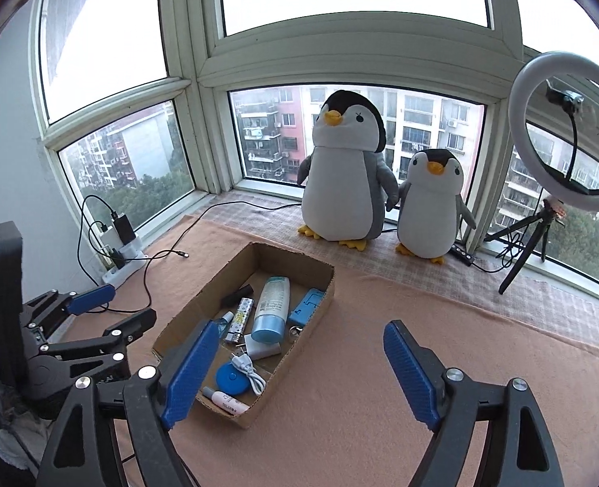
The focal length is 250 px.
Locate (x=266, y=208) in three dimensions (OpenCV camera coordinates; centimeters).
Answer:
(-8.9, -9.4, 65.8)

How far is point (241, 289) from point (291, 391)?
0.189m

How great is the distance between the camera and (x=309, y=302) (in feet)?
1.270

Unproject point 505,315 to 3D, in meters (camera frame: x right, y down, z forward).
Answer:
(0.378, 0.126, 0.325)

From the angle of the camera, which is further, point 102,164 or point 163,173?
point 163,173

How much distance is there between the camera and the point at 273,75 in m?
0.464

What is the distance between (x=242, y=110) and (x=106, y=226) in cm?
47.2

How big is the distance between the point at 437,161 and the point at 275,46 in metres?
0.385

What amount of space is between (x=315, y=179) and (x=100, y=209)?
19.93 inches

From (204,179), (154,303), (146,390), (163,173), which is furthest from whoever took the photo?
(204,179)

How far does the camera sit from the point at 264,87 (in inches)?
21.08

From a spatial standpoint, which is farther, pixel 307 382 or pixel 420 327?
pixel 420 327

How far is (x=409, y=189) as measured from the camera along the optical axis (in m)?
0.418

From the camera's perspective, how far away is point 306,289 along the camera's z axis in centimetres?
42.2

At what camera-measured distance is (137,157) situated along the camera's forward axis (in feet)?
1.760

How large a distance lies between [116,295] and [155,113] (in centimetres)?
48.0

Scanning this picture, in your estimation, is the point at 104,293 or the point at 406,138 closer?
the point at 104,293

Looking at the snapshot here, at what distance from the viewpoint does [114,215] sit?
462mm

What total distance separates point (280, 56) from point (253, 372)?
1.844 feet

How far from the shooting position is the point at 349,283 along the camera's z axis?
0.430 meters

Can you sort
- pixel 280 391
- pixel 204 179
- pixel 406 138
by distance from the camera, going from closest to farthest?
pixel 280 391 < pixel 406 138 < pixel 204 179

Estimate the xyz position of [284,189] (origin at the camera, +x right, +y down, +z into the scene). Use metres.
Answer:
(-0.041, -0.151, 0.691)

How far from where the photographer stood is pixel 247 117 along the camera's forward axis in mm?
633
